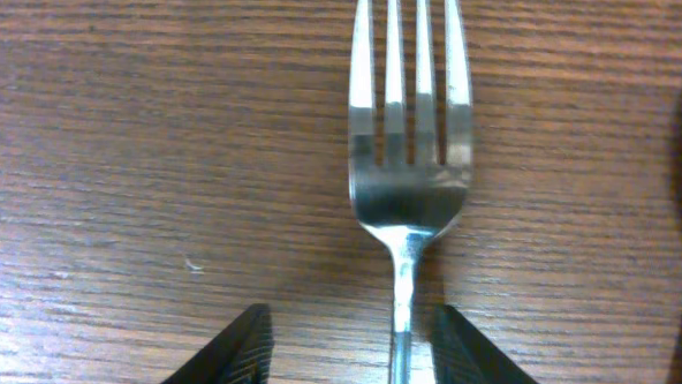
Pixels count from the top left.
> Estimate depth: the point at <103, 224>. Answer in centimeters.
9.7cm
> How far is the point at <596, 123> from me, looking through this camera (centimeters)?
9.0cm
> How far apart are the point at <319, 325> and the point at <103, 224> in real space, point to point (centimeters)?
6.2cm
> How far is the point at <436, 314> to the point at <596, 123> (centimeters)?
6.1cm
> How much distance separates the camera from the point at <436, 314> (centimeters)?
9.1cm
